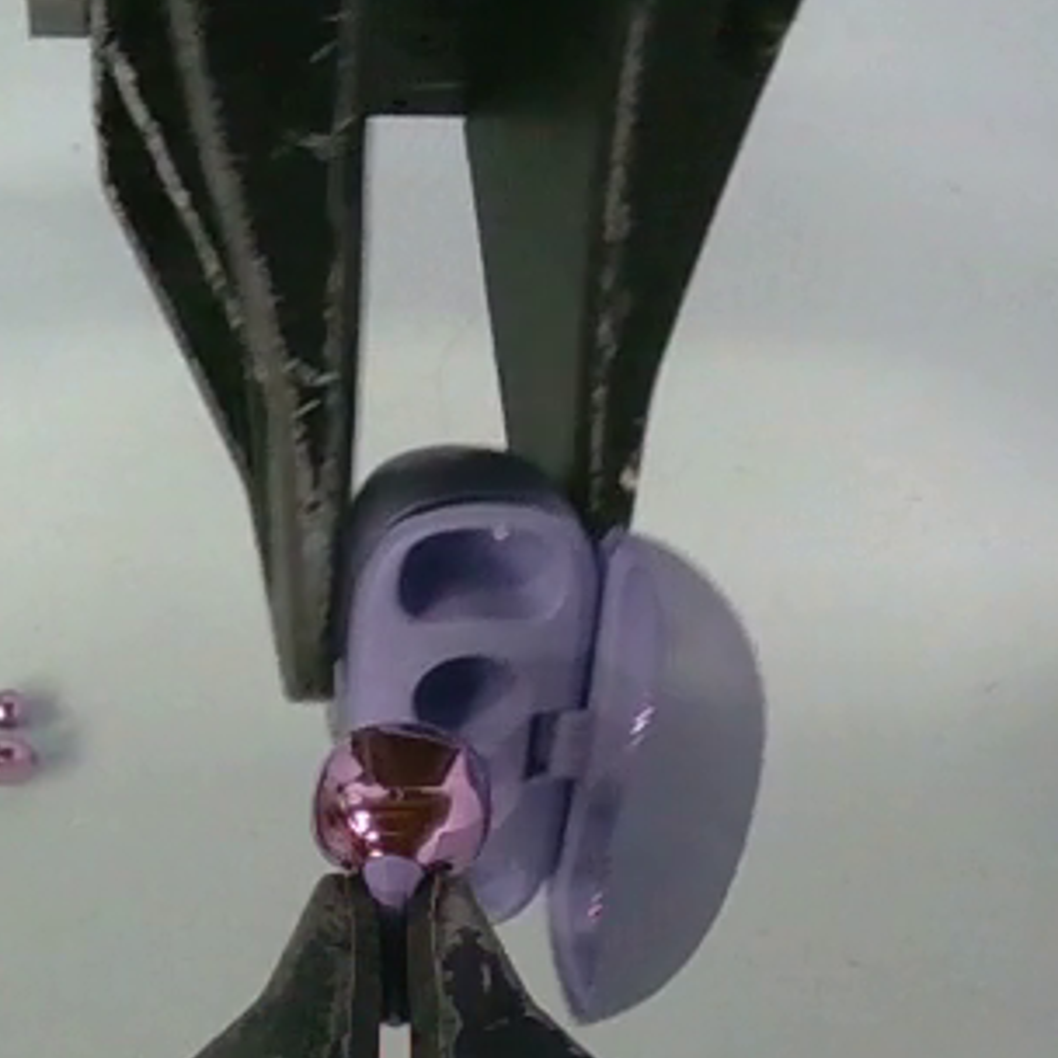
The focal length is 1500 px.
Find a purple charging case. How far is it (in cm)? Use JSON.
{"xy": [541, 642], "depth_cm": 16.6}
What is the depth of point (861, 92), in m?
0.622
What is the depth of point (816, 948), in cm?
48.8
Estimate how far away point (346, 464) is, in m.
0.166
